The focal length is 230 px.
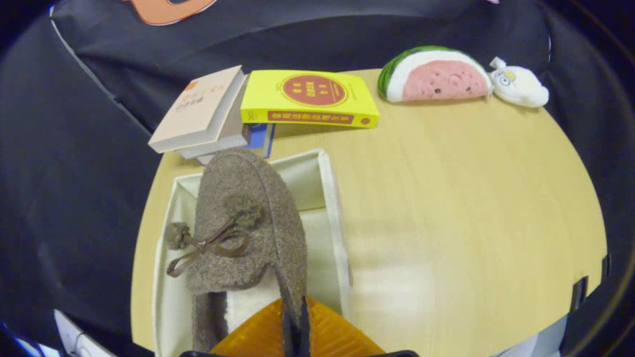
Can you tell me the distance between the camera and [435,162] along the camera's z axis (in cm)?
38.8

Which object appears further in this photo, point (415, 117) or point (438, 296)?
point (415, 117)

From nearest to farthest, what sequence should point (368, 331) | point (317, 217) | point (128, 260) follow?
point (368, 331) → point (317, 217) → point (128, 260)

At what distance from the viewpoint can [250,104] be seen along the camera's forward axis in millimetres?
397

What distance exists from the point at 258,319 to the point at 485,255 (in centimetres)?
33.8

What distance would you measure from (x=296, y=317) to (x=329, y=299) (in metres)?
0.186

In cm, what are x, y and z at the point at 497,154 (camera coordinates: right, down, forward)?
(38.9, -7.1, 38.3)

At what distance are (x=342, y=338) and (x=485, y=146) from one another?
0.503 m

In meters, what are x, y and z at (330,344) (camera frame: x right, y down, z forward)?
(0.007, 0.084, 0.077)

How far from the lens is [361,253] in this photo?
305mm

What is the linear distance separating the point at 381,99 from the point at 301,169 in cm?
39.2

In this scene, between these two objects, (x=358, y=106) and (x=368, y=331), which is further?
(x=358, y=106)

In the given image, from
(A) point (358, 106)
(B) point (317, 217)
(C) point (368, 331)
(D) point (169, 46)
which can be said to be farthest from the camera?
(D) point (169, 46)

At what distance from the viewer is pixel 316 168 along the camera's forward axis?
243 mm

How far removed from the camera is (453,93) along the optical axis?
0.439 meters

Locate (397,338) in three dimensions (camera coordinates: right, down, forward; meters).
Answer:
(0.109, 0.233, 0.216)

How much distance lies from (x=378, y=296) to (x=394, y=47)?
0.776 metres

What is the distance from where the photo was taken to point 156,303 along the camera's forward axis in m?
0.152

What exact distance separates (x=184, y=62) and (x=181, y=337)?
82.6 cm

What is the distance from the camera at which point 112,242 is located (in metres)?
0.576

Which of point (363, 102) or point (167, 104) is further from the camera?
point (167, 104)

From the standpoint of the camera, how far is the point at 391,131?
449 mm

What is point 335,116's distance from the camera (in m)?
0.425
